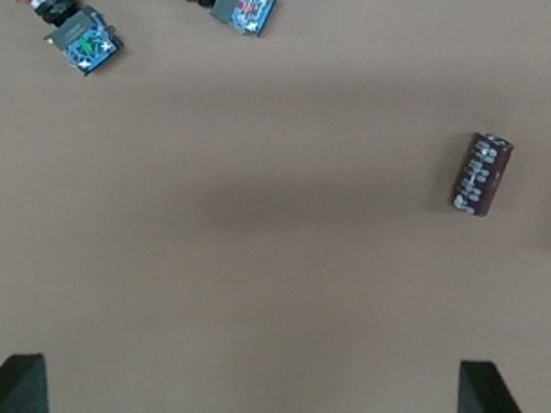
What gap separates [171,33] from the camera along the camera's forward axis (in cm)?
52.5

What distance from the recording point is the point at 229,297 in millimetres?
601

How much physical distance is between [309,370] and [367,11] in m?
0.310

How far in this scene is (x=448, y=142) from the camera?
55.2cm

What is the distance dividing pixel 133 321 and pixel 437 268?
259 mm

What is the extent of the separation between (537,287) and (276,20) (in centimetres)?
31.3

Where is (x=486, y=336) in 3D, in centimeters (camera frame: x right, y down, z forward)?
(18.2, 11.0, 61.2)

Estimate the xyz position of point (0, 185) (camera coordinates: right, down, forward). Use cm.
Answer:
(-21.9, -1.8, 56.9)

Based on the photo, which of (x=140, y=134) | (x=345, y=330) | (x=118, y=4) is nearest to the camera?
(x=118, y=4)

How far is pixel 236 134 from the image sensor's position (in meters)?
0.552

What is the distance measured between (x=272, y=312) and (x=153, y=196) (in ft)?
0.462

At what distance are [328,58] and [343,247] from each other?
0.514 ft

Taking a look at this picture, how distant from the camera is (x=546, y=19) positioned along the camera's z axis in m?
0.517

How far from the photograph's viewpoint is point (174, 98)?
543 mm

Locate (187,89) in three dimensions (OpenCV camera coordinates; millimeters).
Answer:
(-68, -91, 540)

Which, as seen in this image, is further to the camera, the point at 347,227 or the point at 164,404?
the point at 164,404

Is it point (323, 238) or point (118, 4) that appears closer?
point (118, 4)

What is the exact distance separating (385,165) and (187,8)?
198 mm

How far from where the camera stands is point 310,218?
57.6cm

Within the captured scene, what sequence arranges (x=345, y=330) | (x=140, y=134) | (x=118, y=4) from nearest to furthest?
(x=118, y=4) < (x=140, y=134) < (x=345, y=330)

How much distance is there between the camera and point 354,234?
1.905 feet

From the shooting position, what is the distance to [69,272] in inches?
23.41

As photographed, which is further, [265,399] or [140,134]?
[265,399]
